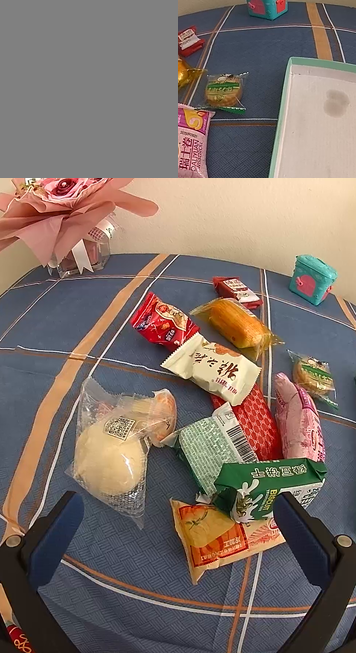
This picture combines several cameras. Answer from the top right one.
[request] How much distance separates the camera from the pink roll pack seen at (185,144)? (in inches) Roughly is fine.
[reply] 7in, roughly.
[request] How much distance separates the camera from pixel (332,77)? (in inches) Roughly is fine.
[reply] 11in or so.
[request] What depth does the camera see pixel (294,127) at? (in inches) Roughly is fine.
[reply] Looks like 9in.
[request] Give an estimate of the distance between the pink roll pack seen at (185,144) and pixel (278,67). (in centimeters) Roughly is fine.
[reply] I'd say 18cm.
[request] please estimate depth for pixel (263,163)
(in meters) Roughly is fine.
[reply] Approximately 0.20m.
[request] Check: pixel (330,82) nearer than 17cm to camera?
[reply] no
